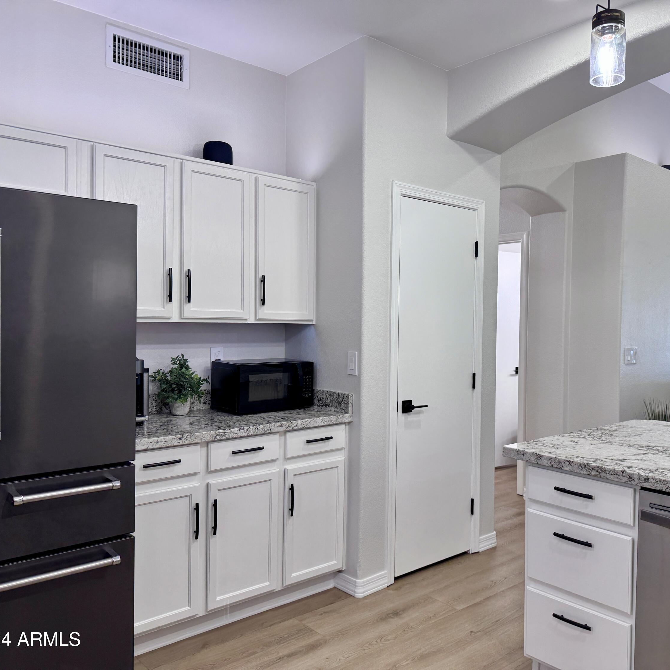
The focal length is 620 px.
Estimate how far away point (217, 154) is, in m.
3.061
